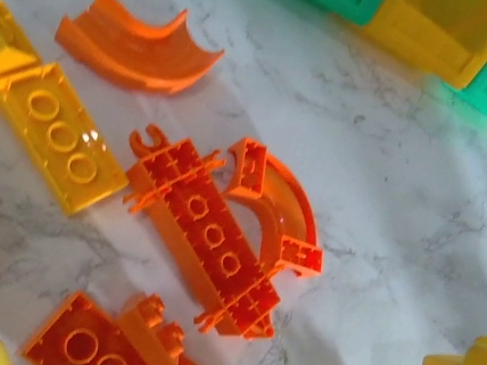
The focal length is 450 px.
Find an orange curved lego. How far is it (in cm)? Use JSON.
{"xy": [137, 55], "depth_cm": 22.5}
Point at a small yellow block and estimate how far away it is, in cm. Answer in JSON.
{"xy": [35, 98], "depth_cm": 19.6}
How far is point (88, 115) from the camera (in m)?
0.203
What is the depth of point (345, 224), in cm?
30.3
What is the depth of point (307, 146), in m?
0.299
